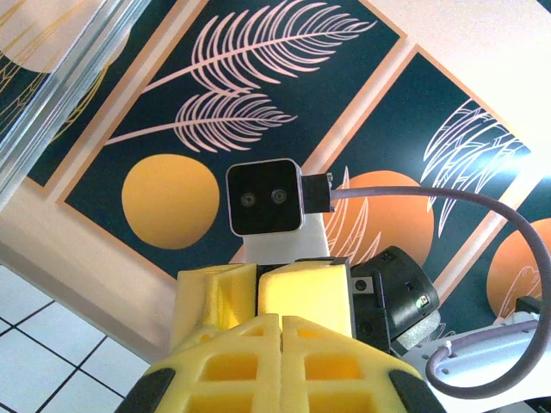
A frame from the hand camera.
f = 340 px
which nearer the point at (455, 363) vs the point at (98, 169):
The point at (455, 363)
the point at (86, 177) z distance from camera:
613 millimeters
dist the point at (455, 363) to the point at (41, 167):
685 millimeters
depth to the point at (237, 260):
647 millimeters
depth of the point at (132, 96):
602 millimeters
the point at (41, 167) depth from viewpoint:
605 millimeters
